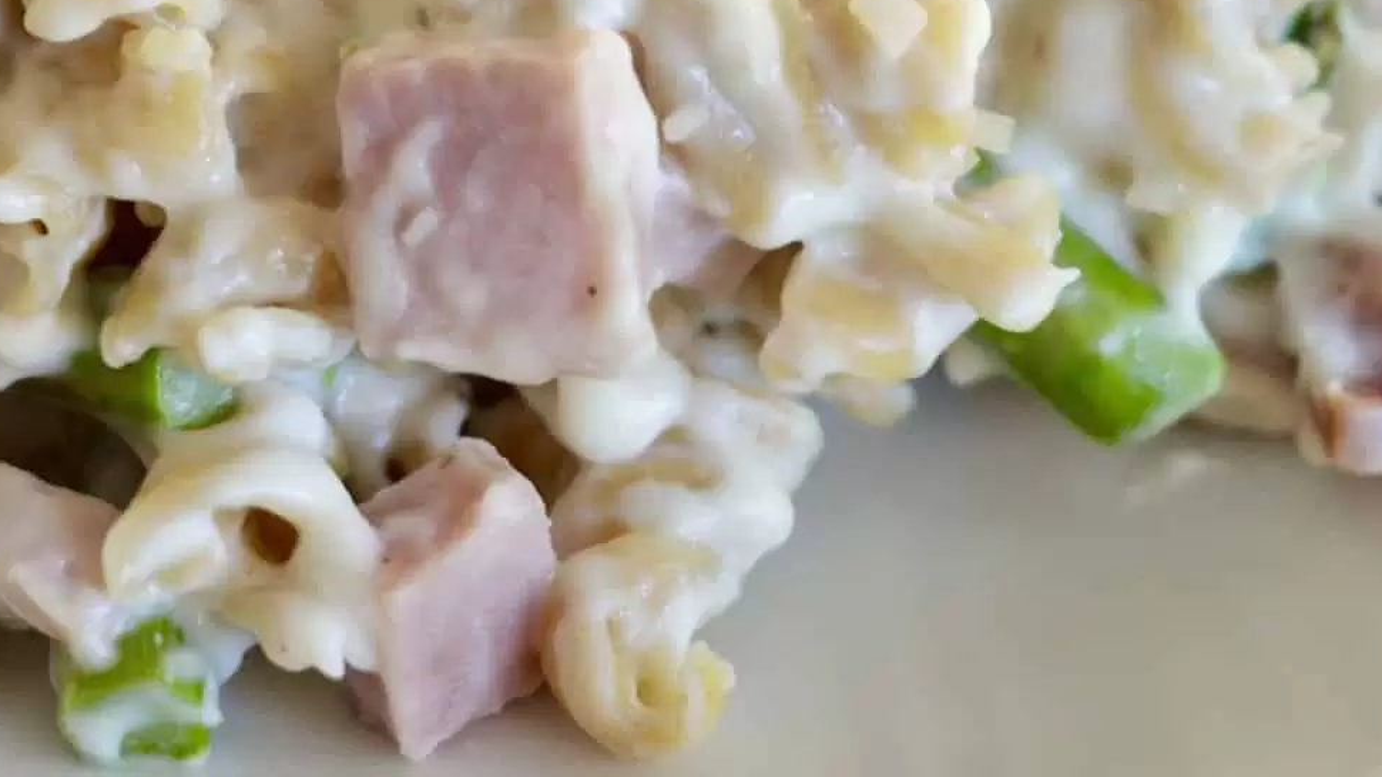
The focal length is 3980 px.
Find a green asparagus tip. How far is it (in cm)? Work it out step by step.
Pixel: (1110, 351)
Opposite edges: (979, 325), (1204, 399)
Size in pixels = sqrt((1204 - 979)^2 + (399 - 325)^2) = 237 px
True size ≈ 1.1 cm
Distance from the camera = focal length * true size / size in pixels = 3980 * 1.1 / 237 = 18.5 cm
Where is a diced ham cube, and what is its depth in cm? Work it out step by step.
Pixel: (500, 204)
Opposite edges: (453, 40), (549, 377)
Size in pixels = sqrt((549 - 453)^2 + (377 - 40)^2) = 350 px
True size ≈ 1.5 cm
Distance from the camera = focal length * true size / size in pixels = 3980 * 1.5 / 350 = 17.1 cm
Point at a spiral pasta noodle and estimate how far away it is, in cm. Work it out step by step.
Pixel: (667, 566)
Opposite edges: (590, 734), (747, 395)
Size in pixels = sqrt((747 - 590)^2 + (734 - 395)^2) = 374 px
True size ≈ 1.7 cm
Distance from the camera = focal length * true size / size in pixels = 3980 * 1.7 / 374 = 18.1 cm
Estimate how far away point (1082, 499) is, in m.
0.187
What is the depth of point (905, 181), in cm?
17.9
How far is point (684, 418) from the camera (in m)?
0.183
